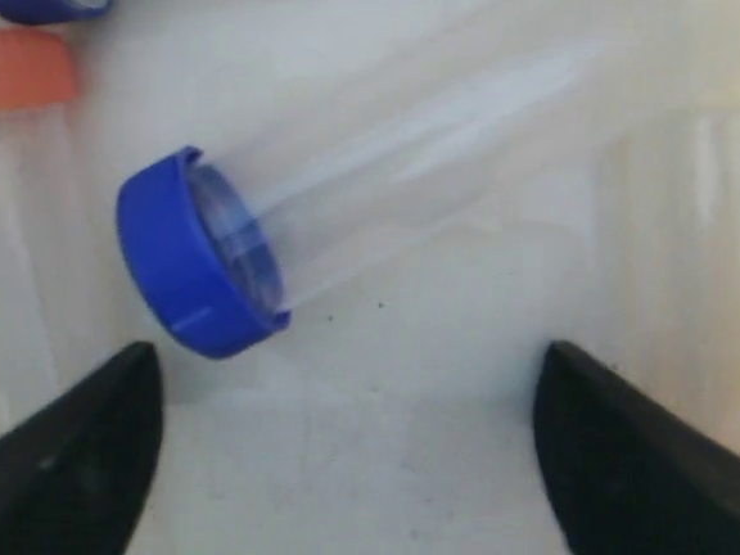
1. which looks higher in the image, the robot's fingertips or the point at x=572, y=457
The robot's fingertips.
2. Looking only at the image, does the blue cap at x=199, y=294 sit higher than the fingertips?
Yes.
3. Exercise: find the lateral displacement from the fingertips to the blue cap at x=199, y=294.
Left: 2.2 centimeters.
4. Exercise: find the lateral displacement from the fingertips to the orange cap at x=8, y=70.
Left: 5.5 centimeters.
